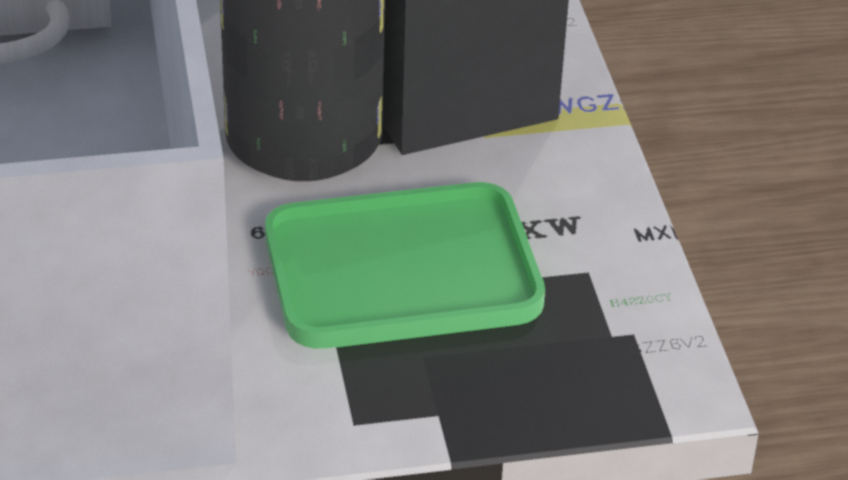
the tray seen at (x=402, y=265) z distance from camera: 104.2 cm
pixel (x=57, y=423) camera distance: 91.2 cm
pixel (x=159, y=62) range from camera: 114.6 cm
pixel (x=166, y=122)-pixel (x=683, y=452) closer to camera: pixel (x=683, y=452)
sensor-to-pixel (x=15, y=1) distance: 113.3 cm
